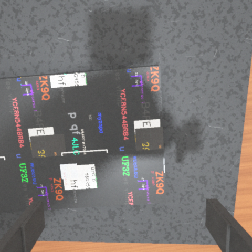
In this picture, how far from the camera is the book @ (63, 139), in inches? Reply in plain English.
Answer: About 8.5 inches.
Camera-to-surface at (242, 115) range, in inches? Reply in plain English.
Answer: I'd say 9.0 inches.
Quick check: how far is the surface at (143, 133) from the book @ (63, 139), in inches? Reply in plain English.
Answer: My estimate is 3.1 inches.
Checking: how far is the surface at (101, 164) from the surface at (242, 115), in inches? Reply in plain English.
Answer: Estimated: 5.9 inches.
How far from the camera would you say the surface at (184, 191) is, in inches? Reply in plain English.
Answer: About 9.5 inches from the camera.
Judging from the image, how far is the surface at (68, 222) from the surface at (184, 191), in inches? Reply in plain English.
Answer: ~5.2 inches
Looking at this photo, what's the depth of the surface at (172, 82), in inches? Reply in plain English.
Answer: Depth: 8.7 inches.
Say the depth of the surface at (105, 168). Use inches. Reply in plain English.
Answer: The surface at (105, 168) sits about 8.8 inches away.
